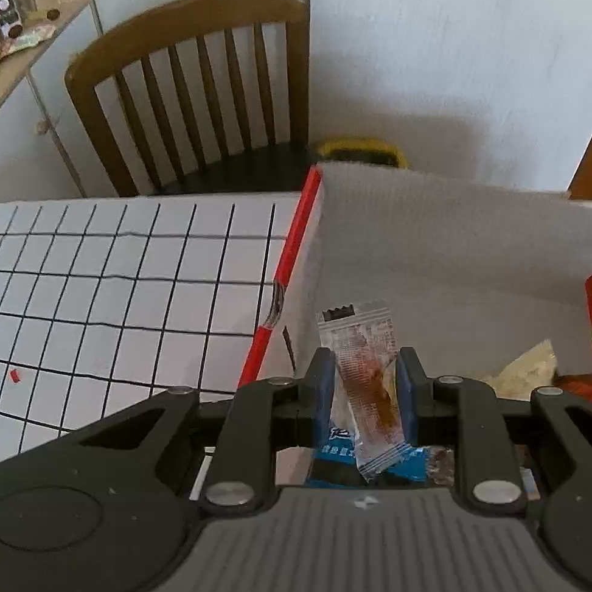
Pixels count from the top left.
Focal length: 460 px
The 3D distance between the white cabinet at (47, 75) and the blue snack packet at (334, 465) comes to 78.8 cm.
